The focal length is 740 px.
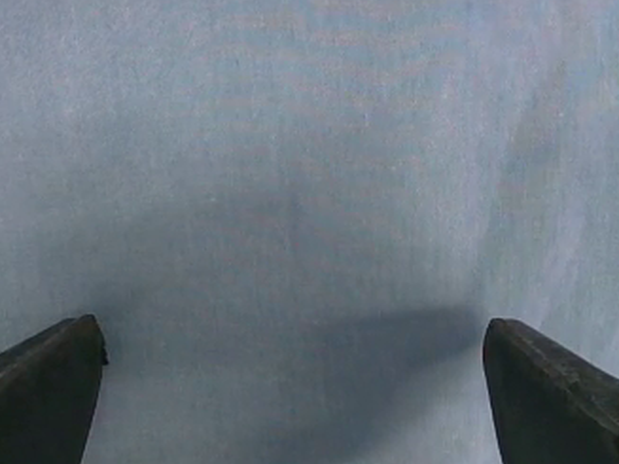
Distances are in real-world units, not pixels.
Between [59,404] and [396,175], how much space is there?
0.257ft

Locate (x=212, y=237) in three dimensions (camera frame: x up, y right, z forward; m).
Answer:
(-0.001, -0.019, 0.150)

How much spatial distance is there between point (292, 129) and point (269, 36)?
1.8cm

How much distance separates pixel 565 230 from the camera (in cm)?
16.2

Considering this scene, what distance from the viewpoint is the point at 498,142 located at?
0.509 feet

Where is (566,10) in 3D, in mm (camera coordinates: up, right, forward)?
(45, 52, 151)

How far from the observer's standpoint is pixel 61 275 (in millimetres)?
148

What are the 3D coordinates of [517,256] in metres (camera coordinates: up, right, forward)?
(-0.005, 0.046, 0.162)

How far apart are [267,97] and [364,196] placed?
0.092 ft

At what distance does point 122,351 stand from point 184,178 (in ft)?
0.126

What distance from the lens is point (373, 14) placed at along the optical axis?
0.145 meters

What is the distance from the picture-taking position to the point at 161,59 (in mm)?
141

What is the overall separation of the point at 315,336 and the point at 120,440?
47 mm

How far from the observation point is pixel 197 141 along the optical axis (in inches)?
5.72

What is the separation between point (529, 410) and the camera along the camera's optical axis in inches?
4.74

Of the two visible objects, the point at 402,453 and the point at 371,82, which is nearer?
the point at 371,82

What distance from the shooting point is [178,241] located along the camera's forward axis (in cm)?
15.0

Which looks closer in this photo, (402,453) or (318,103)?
(318,103)

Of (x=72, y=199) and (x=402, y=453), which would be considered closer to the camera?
(x=72, y=199)

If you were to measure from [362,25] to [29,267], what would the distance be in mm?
81

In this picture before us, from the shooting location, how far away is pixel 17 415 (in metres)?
0.112
